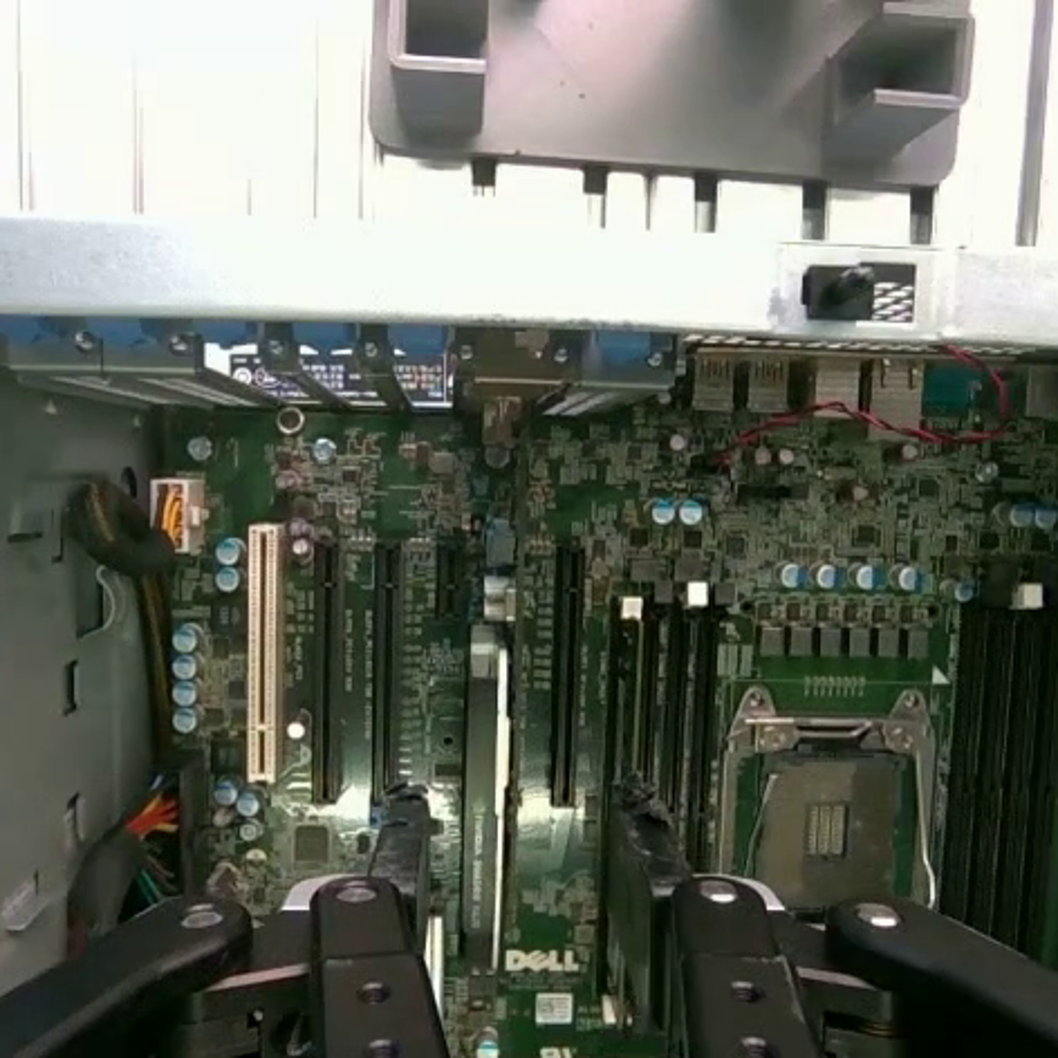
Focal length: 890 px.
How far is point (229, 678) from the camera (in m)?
0.30
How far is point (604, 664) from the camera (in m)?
0.30
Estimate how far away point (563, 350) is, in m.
0.19
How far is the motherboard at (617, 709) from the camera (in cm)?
31.2
